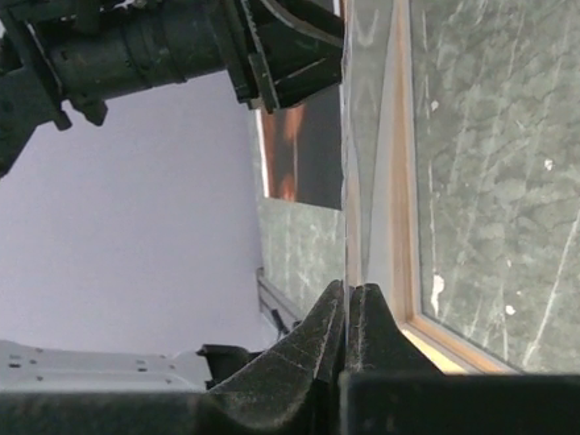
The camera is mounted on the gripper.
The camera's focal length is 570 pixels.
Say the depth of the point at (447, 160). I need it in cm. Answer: Looks like 36.7 centimeters.
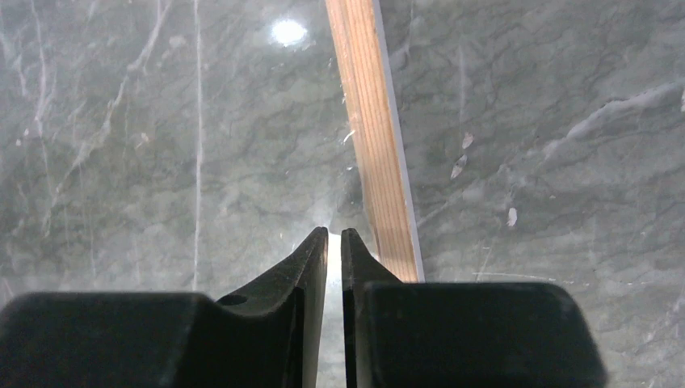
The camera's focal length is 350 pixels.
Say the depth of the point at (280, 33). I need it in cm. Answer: Looks like 15.5 centimeters.
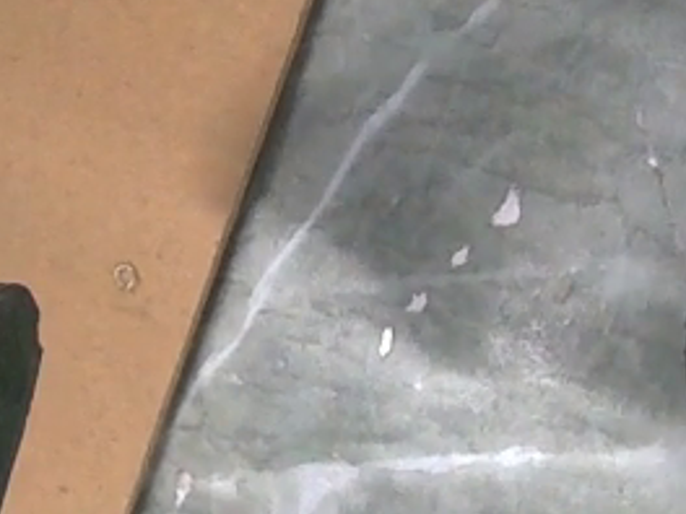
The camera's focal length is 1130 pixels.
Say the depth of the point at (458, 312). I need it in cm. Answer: Looks like 16.9 centimeters.
